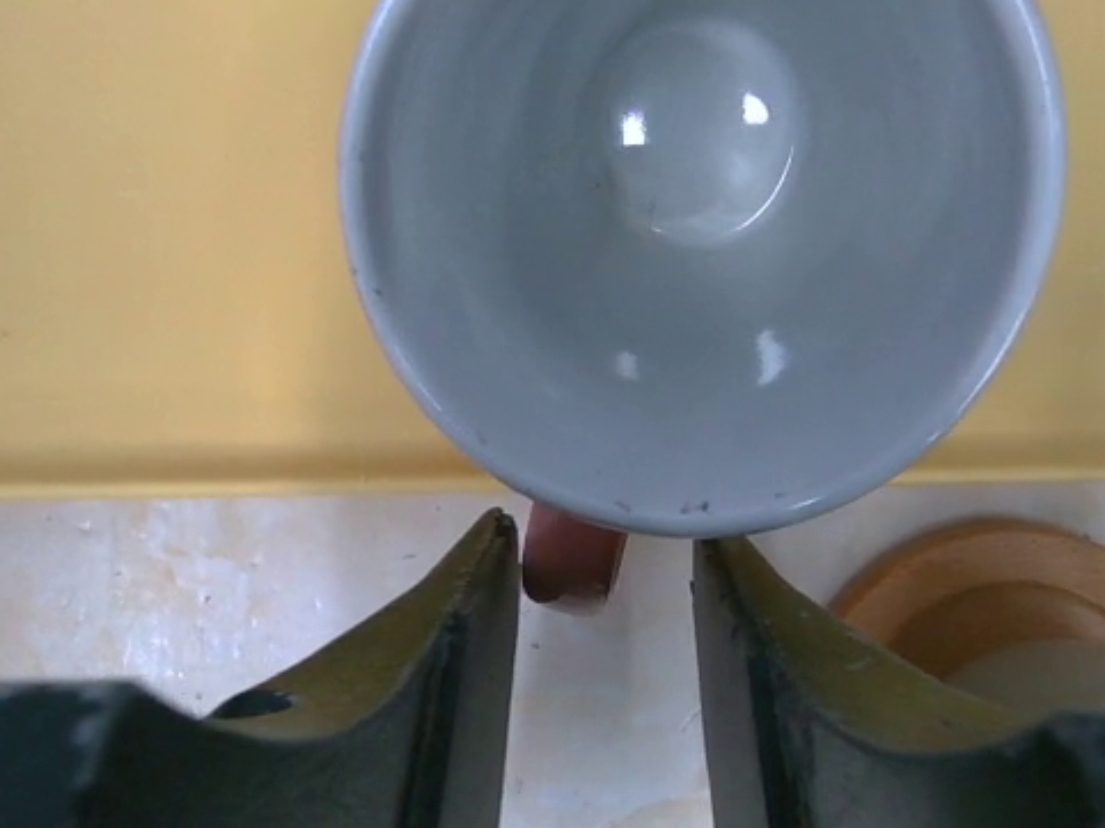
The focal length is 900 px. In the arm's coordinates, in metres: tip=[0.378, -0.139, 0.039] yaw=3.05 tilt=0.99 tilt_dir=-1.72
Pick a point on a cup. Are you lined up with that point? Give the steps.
Cup: pixel (707, 138)
Where the gripper would land if lowered straight down: (608, 536)
Error right in the image ≈ 0.015 m
Error up in the image ≈ 0.063 m
Image right, in the arm's axes = (cos(yaw), sin(yaw)) = (cos(3.05), sin(3.05)) = (-0.996, 0.091)
Image up, in the arm's axes = (-sin(yaw), cos(yaw)) = (-0.091, -0.996)
Move = error right × image right + error up × image up = 0.015 × (-0.996, 0.091) + 0.063 × (-0.091, -0.996) = (-0.021, -0.061) m
Target = tip + move = (0.378, -0.139) + (-0.021, -0.061) = (0.357, -0.200) m
Length of the move = √((-0.021)² + (-0.061)²) = 0.065 m
Lined up (within 0.02 m)? 0.065 ≥ 0.02, so no
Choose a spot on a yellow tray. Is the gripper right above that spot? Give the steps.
Yellow tray: pixel (111, 306)
Where the gripper would land if lowered straight down: (608, 536)
Error right in the image ≈ -0.090 m
Error up in the image ≈ 0.042 m
Image right, in the arm's axes = (cos(yaw), sin(yaw)) = (cos(3.05), sin(3.05)) = (-0.996, 0.091)
Image up, in the arm's axes = (-sin(yaw), cos(yaw)) = (-0.091, -0.996)
Move = error right × image right + error up × image up = -0.090 × (-0.996, 0.091) + 0.042 × (-0.091, -0.996) = (0.086, -0.050) m
Target = tip + move = (0.378, -0.139) + (0.086, -0.050) = (0.464, -0.189) m
Length of the move = √(0.086² + (-0.050)²) = 0.099 m
Lined up (within 0.02 m)? 0.099 ≥ 0.02, so no
